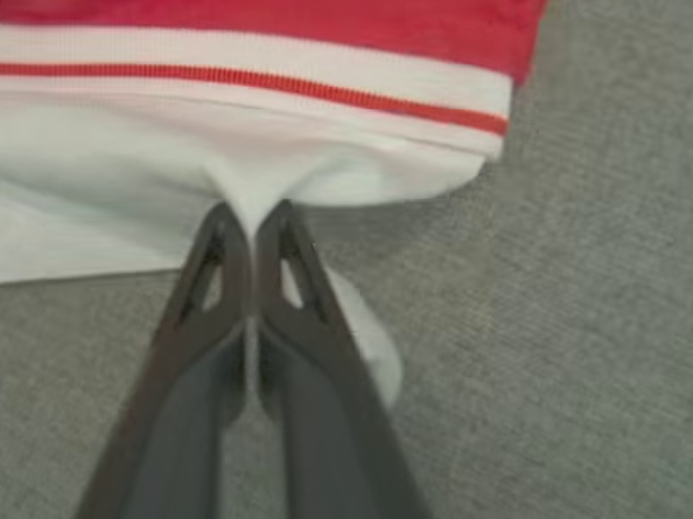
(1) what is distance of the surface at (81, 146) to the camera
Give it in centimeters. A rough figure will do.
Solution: around 13 centimeters
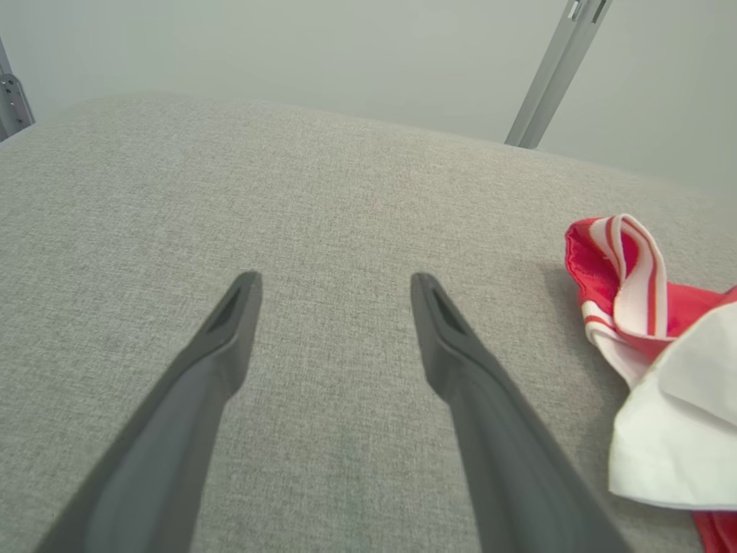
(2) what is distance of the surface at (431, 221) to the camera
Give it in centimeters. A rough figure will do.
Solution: around 25 centimeters
